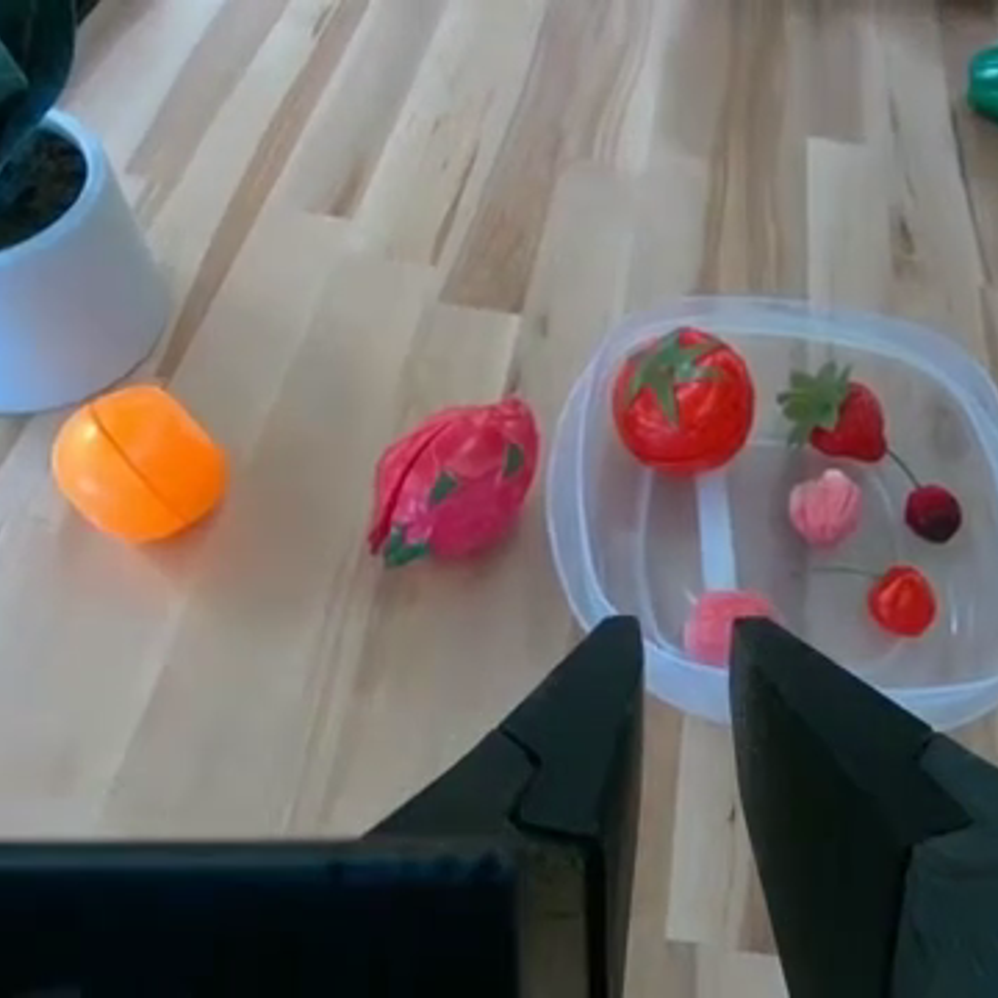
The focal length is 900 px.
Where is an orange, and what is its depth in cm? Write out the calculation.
Position in the image: (134, 456)
Endpoints: (81, 410), (195, 523)
Apparent span = √((195 − 81)² + (523 − 410)²) = 161 px
Real span ≈ 5.2 cm
Distance = focal length × real span ÷ apparent span = 900 × 5.2 ÷ 161 = 29.1 cm
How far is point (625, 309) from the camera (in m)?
0.424
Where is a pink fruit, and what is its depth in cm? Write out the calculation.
Position in the image: (824, 497)
Endpoints: (793, 525), (861, 494)
Apparent span = √((861 − 793)² + (525 − 494)²) = 75 px
Real span ≈ 2.9 cm
Distance = focal length × real span ÷ apparent span = 900 × 2.9 ÷ 75 = 34.8 cm
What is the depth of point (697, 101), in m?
0.523
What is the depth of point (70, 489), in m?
0.299
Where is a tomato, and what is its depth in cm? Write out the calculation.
Position in the image: (683, 389)
Endpoints: (620, 436), (747, 373)
Apparent span = √((747 − 620)² + (436 − 373)²) = 142 px
Real span ≈ 5.3 cm
Distance = focal length × real span ÷ apparent span = 900 × 5.3 ÷ 142 = 33.6 cm
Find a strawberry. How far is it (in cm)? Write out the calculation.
Position in the image: (830, 406)
Endpoints: (777, 400), (883, 418)
Apparent span = √((883 − 777)² + (418 − 400)²) = 108 px
Real span ≈ 4.5 cm
Distance = focal length × real span ÷ apparent span = 900 × 4.5 ÷ 108 = 37.5 cm
